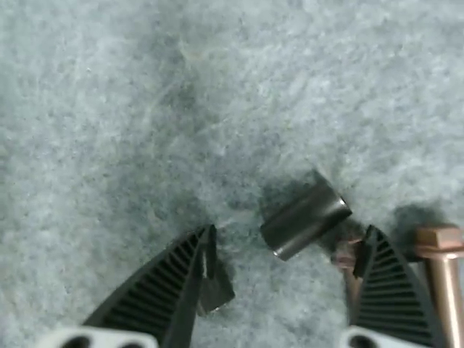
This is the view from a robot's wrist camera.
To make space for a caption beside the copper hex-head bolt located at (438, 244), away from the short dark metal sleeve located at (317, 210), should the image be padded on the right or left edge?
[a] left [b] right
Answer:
b
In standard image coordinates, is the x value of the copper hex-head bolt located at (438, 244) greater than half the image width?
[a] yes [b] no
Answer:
a
